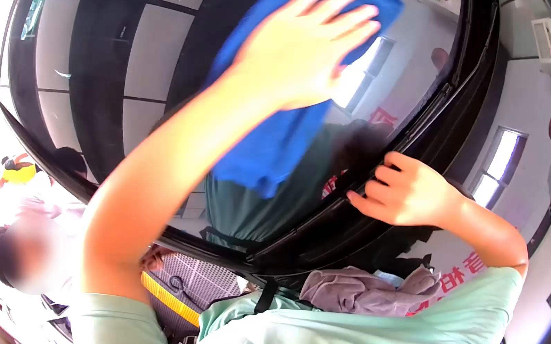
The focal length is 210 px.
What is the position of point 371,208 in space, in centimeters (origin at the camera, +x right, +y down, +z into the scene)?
(12.5, 4.8, 25.4)

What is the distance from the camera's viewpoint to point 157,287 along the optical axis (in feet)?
7.209

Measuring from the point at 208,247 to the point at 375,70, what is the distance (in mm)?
1708

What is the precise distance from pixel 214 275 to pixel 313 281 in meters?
1.865

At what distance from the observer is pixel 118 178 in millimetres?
160

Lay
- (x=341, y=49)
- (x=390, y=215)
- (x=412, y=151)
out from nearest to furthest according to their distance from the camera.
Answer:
(x=341, y=49)
(x=390, y=215)
(x=412, y=151)

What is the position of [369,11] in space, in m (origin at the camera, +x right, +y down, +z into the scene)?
(0.112, -0.185, 0.178)

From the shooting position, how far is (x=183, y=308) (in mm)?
2120

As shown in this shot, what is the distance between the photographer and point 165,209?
0.611ft

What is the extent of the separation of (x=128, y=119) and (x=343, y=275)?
143.2 centimetres

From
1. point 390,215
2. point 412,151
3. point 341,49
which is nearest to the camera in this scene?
point 341,49

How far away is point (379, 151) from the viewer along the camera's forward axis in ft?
0.971

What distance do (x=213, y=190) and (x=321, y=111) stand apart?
14.87 inches

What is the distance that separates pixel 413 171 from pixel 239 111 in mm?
213

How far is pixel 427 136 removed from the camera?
30.9cm

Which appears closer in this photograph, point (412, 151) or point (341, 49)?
point (341, 49)

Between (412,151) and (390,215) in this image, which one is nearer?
(390,215)

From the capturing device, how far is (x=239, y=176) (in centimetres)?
27.7

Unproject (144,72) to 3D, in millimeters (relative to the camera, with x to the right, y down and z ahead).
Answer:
(-840, -628, 1070)

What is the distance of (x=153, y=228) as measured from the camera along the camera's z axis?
189 mm

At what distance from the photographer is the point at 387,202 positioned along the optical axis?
0.239 metres

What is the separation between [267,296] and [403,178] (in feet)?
1.433
